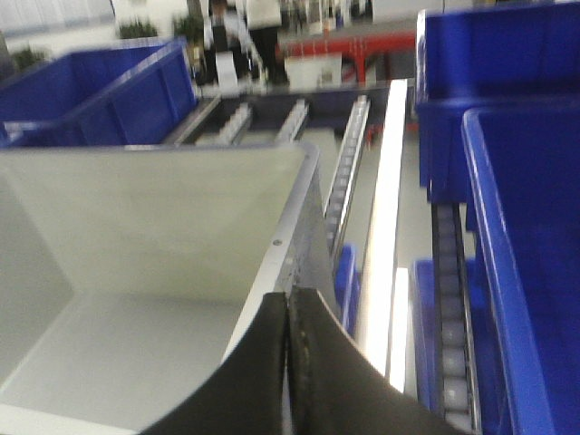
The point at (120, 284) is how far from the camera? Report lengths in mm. Approximately 593 mm
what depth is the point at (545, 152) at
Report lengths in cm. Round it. Approximately 55 cm
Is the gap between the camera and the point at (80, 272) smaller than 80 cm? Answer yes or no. Yes
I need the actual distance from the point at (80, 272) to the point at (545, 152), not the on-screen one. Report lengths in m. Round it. Approximately 0.61 m
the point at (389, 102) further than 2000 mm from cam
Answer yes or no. No
